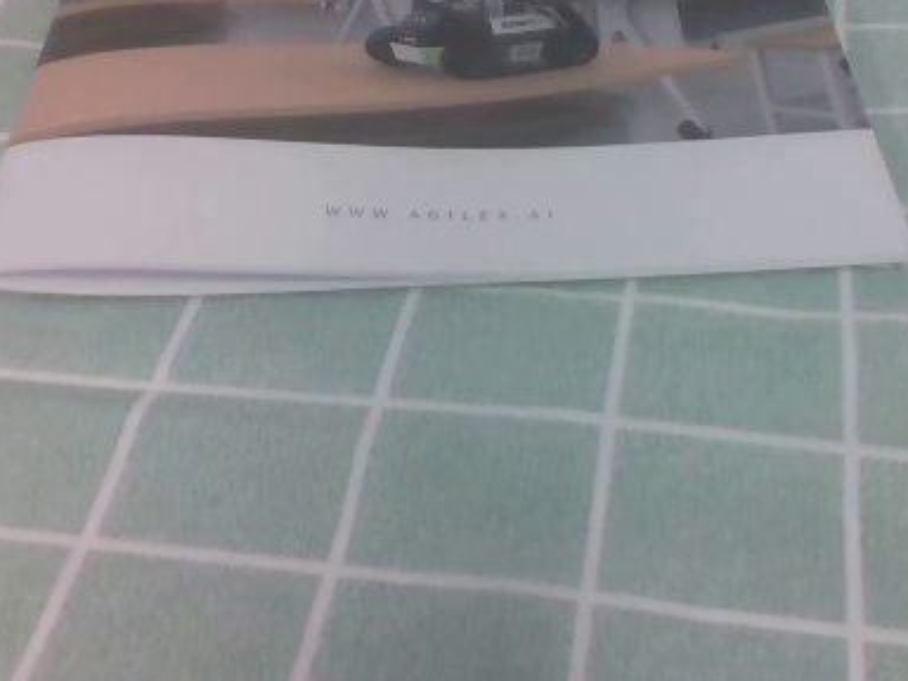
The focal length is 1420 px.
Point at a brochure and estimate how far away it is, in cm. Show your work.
Pixel: (412, 17)
Opposite edges: (53, 14), (828, 14)
Apparent size = 828 - 53 = 775 px
True size ≈ 21.3 cm
Distance = focal length · true size / apparent size = 1420 · 21.3 / 775 = 39.0 cm
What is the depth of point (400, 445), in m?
0.287
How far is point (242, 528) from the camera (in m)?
0.273
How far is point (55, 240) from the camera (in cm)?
32.8
